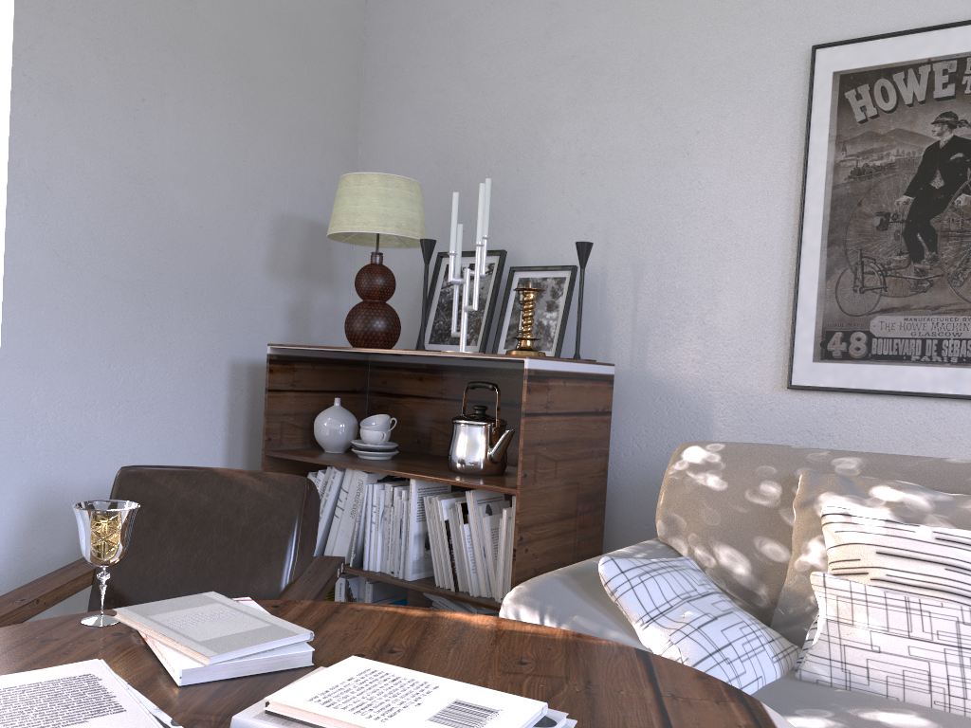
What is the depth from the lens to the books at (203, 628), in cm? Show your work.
Edge pixels: (116, 610), (313, 638)
Physical span across the line of sight ≈ 23.4 cm
Apparent span = √((313 - 116)² + (638 - 610)²) = 199 px
Focal length ≈ 840 px
Depth = focal length · physical span / apparent span = 840 · 23.4 / 199 = 98.8 cm
